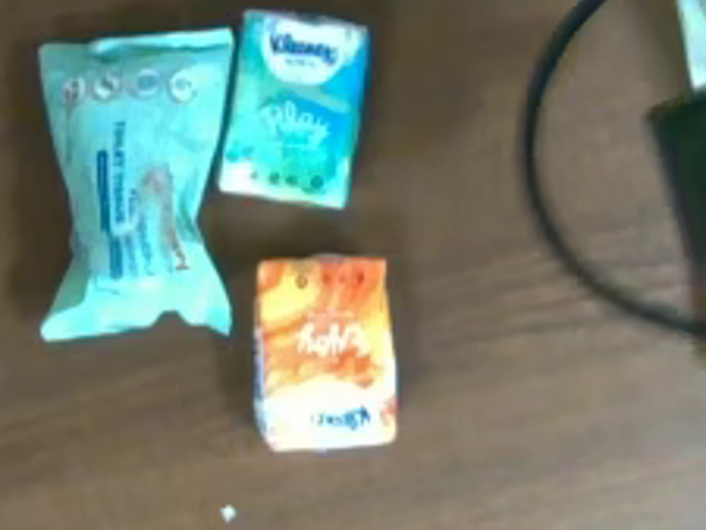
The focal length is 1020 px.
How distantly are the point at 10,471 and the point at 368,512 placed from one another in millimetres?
150

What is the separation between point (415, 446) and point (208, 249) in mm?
121

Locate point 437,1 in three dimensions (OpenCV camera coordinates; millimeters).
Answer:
(36, -116, 448)

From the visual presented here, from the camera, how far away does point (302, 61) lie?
40.9 centimetres

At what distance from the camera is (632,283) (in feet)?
1.492

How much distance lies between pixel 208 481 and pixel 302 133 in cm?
15.0

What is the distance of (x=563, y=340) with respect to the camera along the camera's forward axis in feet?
1.474

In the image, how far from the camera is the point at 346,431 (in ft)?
1.343

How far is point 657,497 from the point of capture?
45.2 cm

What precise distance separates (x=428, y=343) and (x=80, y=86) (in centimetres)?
18.0

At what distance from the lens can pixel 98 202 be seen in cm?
38.3

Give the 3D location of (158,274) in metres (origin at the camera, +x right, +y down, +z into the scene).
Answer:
(-0.075, 0.003, 0.385)

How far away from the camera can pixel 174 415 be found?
425mm

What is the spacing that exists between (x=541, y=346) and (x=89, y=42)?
234mm

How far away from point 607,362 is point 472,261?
0.073 m

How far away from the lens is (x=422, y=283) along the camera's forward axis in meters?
0.442

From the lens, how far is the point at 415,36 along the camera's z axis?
0.446 m

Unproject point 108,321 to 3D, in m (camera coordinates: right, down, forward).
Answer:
(-0.096, 0.022, 0.394)
